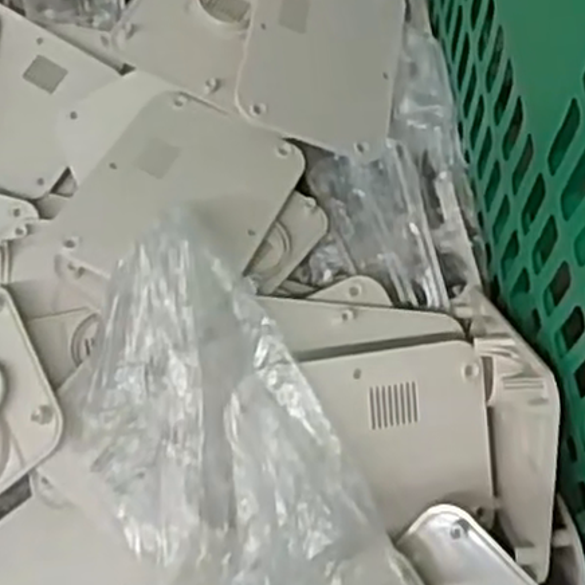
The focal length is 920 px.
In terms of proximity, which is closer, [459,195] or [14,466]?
[14,466]

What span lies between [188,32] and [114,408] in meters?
0.224

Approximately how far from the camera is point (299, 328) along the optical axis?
0.464 m

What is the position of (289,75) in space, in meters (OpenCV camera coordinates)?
(-0.002, -0.125, 0.515)

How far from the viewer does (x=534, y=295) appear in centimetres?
41.7

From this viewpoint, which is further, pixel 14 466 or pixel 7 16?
pixel 7 16

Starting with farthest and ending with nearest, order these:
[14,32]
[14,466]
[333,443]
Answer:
[14,32], [14,466], [333,443]

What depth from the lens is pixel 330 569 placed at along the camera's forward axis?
14.85 inches

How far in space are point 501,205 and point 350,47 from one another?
15.1 centimetres

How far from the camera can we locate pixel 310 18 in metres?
0.531

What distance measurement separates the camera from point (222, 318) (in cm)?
43.3

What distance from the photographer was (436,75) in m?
0.539

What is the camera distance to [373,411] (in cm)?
43.7

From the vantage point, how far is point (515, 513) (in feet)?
1.477

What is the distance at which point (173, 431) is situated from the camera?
44.0 cm

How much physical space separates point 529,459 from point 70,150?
1.014 feet

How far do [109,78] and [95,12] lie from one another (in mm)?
93

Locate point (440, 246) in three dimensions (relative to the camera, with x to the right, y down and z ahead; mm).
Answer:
(84, -27, 524)

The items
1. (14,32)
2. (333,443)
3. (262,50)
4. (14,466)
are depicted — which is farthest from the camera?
(14,32)

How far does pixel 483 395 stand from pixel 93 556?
0.671ft

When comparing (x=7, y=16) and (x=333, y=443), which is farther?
(x=7, y=16)

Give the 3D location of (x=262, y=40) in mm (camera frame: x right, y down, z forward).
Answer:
(-18, -145, 513)

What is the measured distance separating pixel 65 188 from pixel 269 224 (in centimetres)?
13.8
